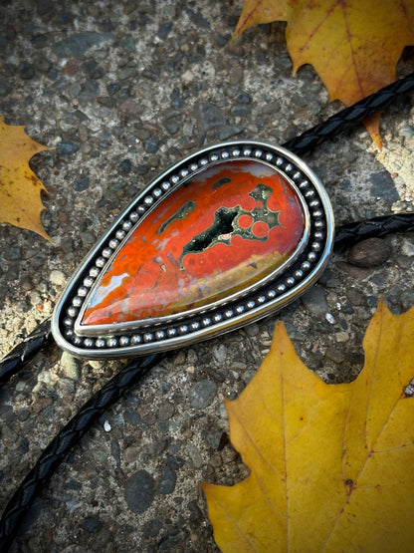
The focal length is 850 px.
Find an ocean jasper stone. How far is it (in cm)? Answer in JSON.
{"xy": [201, 245], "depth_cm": 17.7}
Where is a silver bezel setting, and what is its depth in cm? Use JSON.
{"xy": [213, 312], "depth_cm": 17.7}
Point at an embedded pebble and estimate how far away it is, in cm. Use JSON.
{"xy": [139, 491], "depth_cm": 17.5}
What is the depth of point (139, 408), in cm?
18.0
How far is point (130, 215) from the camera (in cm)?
18.1
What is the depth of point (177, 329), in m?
0.176
